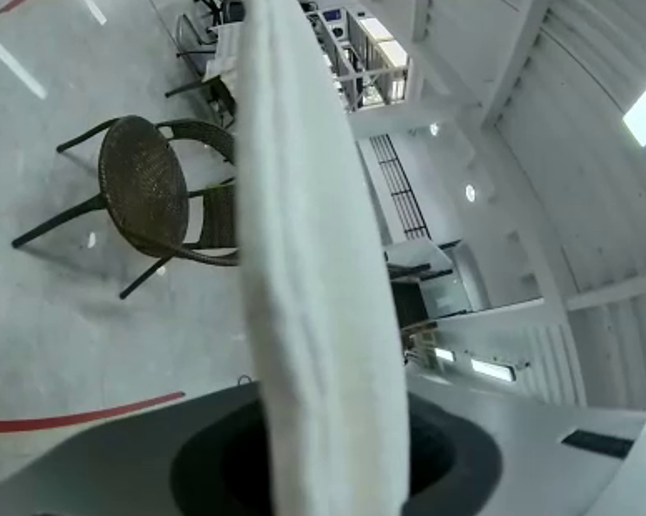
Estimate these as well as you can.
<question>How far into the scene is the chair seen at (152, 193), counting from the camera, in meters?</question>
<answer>0.6 meters</answer>
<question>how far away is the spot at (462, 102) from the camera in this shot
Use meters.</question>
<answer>2.2 meters</answer>
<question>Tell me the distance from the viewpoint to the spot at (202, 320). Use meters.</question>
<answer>1.3 meters</answer>
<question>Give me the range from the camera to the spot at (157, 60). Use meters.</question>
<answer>1.1 meters</answer>
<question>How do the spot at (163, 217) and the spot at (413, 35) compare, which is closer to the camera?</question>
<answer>the spot at (163, 217)</answer>
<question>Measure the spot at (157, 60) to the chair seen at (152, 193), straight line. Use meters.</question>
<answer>1.3 meters</answer>
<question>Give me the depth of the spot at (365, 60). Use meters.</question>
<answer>2.6 meters</answer>
